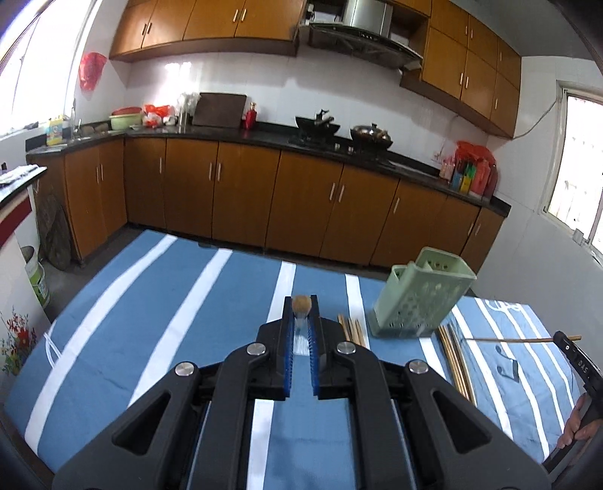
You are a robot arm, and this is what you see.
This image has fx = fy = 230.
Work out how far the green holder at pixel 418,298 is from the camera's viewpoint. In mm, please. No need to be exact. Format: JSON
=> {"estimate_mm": 296}
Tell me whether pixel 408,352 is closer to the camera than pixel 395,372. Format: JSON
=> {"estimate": false}
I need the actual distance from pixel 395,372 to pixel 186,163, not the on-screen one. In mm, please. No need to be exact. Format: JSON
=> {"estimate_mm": 1538}
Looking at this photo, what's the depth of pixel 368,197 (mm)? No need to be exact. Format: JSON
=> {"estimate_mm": 1413}
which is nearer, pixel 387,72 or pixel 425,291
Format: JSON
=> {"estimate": "pixel 425,291"}
